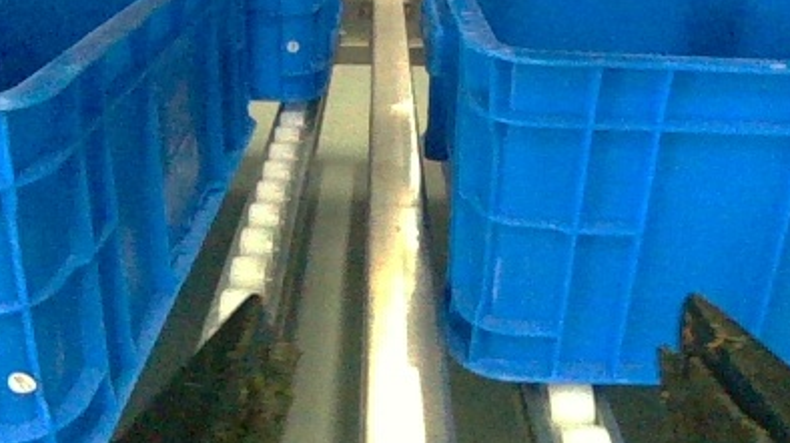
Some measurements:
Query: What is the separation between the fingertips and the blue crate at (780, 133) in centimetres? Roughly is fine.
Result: 27 cm
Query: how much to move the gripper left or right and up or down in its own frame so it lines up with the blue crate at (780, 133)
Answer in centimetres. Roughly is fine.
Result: right 15 cm, down 9 cm
